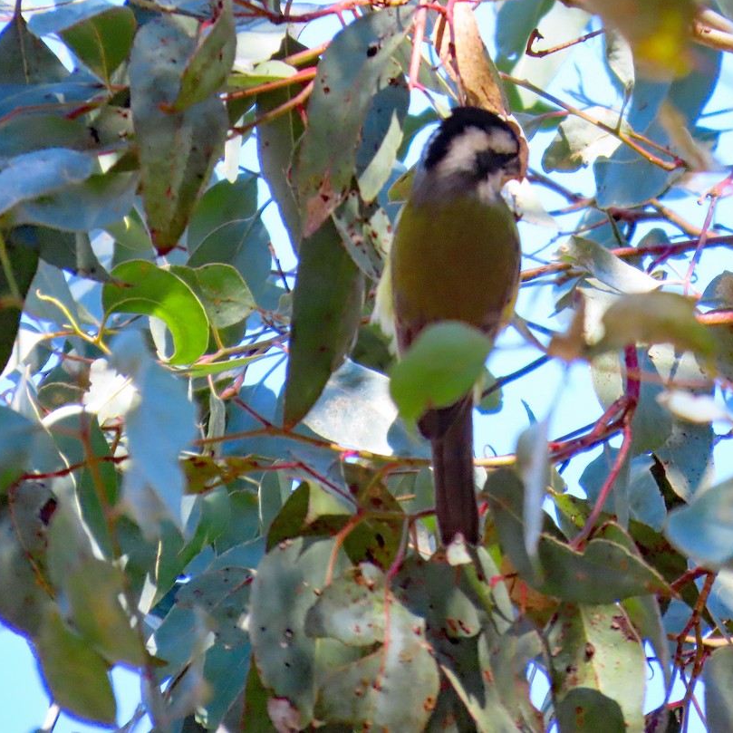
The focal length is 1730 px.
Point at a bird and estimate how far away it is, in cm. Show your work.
Position in the image: (457, 276)
Endpoints: (444, 544), (467, 107)
Size in pixels = sqrt((467 - 444)**2 + (544 - 107)**2) = 438 px
Real size ~ 18.0 cm
Distance from the camera = focal length * real size / size in pixels = 1730 * 18.0 / 438 = 71.1 cm
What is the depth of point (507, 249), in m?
0.72
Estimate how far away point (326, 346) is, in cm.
53.3
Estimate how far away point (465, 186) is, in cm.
73.2
